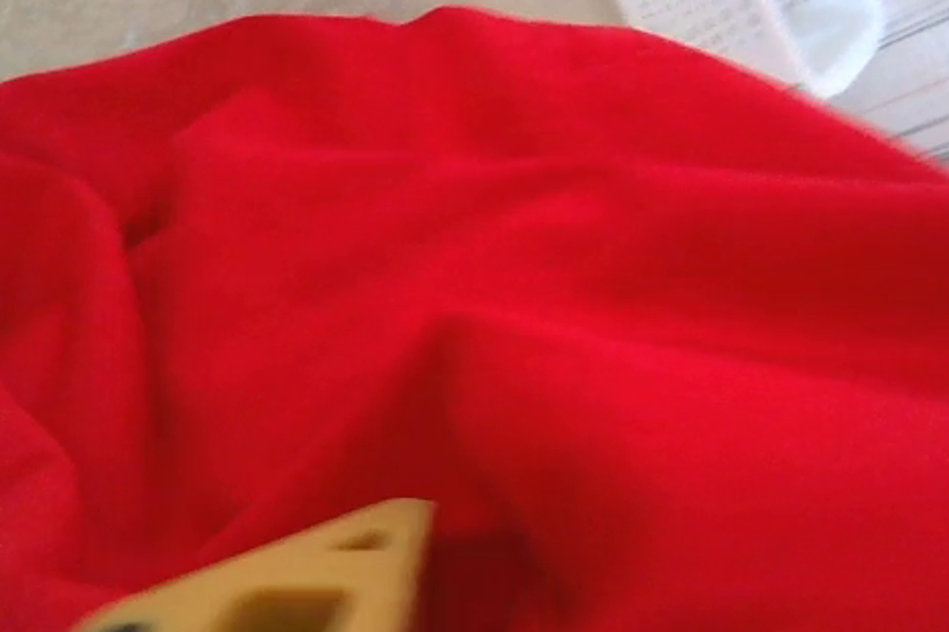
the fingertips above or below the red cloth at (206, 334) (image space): Below
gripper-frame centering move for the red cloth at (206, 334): Left: 7.3 cm / down: 3.4 cm
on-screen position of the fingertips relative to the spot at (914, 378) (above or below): Below
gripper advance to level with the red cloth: 9.4 cm
